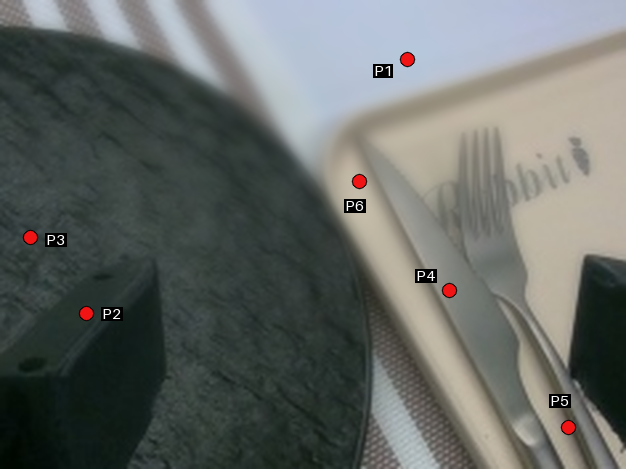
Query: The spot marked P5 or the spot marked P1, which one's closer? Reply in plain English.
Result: It's the spot marked P5.
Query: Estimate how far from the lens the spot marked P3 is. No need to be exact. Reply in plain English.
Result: The spot marked P3 sits about 18 cm away.
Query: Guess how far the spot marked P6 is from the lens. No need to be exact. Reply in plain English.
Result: 22 cm.
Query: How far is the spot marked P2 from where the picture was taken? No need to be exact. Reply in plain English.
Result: I'd say 8 cm.
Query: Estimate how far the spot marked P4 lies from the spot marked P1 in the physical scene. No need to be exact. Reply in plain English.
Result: About 11 cm.
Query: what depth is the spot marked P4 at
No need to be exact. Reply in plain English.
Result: Estimated at 21 cm.
